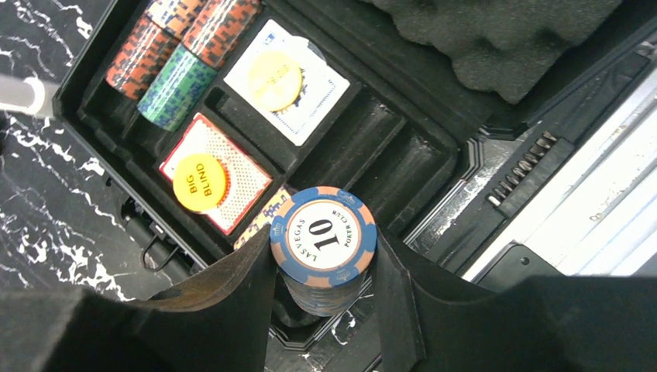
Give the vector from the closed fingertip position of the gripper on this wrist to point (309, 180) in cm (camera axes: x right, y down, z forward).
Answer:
(-1.5, -2.6, 14.4)

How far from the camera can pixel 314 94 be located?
10.66 inches

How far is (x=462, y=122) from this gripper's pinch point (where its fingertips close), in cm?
12.6

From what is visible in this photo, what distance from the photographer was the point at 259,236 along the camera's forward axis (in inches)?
5.03

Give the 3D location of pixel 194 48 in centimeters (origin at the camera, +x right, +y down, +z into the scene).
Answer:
(-11.0, -11.5, 27.3)

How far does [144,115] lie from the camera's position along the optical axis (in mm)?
285

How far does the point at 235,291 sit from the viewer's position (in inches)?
3.20

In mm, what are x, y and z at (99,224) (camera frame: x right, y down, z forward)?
(-248, 38, 359)

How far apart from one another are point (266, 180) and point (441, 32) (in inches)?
6.69

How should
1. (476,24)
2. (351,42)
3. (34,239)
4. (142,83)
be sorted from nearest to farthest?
(476,24)
(351,42)
(142,83)
(34,239)

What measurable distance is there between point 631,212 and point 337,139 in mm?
233

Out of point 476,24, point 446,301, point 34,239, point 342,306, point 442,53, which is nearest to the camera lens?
point 446,301

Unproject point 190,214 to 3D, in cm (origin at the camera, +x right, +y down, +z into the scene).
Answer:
(-12.0, 2.2, 29.1)

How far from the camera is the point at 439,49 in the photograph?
0.211 meters

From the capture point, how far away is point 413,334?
0.077 metres

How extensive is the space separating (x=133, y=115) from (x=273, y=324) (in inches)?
9.49

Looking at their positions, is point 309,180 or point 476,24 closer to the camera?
point 476,24

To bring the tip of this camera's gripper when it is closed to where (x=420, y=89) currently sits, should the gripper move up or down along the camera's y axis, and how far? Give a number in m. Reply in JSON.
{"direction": "up", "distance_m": 0.085}

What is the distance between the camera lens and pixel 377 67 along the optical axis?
0.770ft

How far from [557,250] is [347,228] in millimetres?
228

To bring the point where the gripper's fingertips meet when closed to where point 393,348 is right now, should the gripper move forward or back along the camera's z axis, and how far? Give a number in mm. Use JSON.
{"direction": "back", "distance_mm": 49}

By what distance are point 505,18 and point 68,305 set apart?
0.213 meters

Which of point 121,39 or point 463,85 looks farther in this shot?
point 121,39

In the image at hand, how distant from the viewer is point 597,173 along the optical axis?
0.845 ft

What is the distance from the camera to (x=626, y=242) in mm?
254

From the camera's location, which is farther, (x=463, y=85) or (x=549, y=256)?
(x=549, y=256)

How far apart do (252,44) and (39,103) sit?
0.672ft
